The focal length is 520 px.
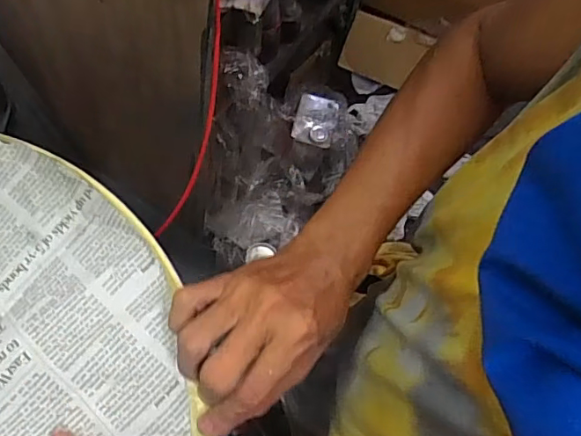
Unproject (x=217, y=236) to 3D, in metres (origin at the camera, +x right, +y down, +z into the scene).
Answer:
(-0.189, 0.047, 1.329)

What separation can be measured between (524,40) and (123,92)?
75.9cm

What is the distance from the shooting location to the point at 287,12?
1243 mm

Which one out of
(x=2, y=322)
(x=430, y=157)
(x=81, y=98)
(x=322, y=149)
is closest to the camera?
(x=2, y=322)

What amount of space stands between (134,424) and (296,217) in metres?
1.044

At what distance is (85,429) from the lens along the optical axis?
0.325 metres

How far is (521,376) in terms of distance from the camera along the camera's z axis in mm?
226

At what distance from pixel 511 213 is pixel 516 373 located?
0.238 feet

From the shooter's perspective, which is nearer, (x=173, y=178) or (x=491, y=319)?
(x=491, y=319)

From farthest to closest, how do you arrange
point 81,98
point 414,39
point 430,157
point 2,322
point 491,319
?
point 414,39 > point 81,98 > point 430,157 > point 2,322 > point 491,319

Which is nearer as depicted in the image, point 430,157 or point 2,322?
point 2,322

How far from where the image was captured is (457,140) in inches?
16.04

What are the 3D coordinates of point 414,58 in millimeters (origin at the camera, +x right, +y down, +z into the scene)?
(349, -459, 1587)

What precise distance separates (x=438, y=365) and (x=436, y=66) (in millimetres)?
225

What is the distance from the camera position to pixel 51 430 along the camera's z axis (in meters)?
0.323

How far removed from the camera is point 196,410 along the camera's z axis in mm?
332

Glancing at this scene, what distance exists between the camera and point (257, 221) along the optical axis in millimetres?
1310

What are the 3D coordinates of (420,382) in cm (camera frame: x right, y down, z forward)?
(8.3, 10.7, 34.7)

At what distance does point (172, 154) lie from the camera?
1068 mm

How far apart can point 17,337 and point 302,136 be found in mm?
1074

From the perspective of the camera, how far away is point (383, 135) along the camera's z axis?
1.358ft

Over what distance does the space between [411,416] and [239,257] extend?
103.8cm
